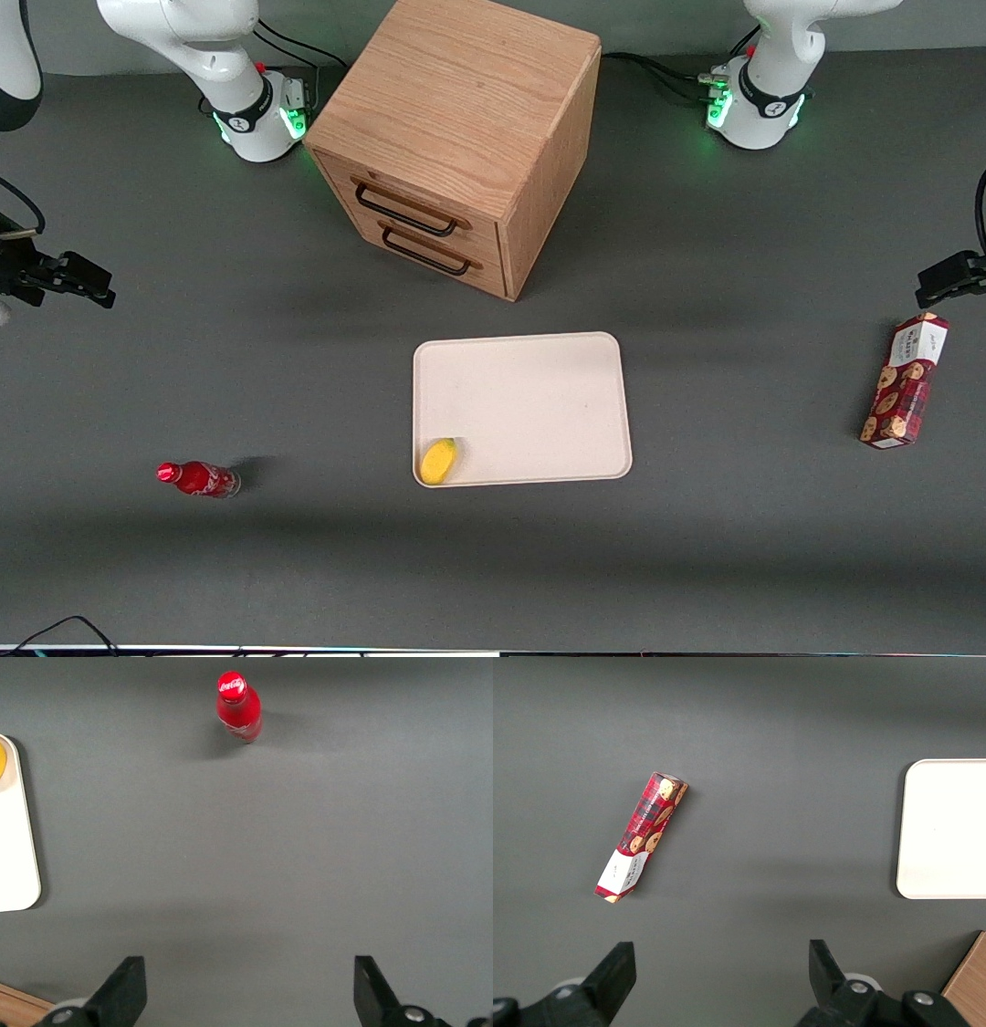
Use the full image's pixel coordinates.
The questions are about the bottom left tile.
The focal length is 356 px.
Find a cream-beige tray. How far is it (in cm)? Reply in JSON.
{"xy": [2, 858], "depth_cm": 52.9}
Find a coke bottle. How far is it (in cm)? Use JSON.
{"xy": [238, 707], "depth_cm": 36.6}
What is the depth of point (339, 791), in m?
0.526
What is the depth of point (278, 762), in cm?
52.0
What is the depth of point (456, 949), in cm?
55.3
